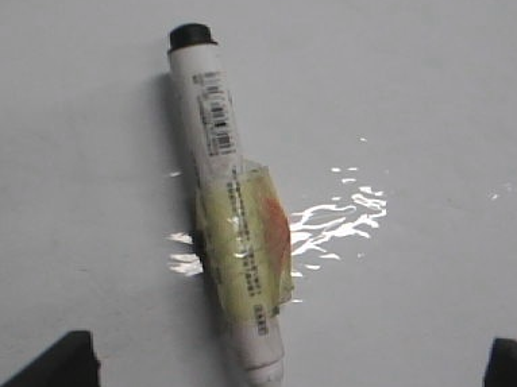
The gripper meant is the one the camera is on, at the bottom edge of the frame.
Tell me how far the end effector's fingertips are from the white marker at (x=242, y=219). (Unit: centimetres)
8.6
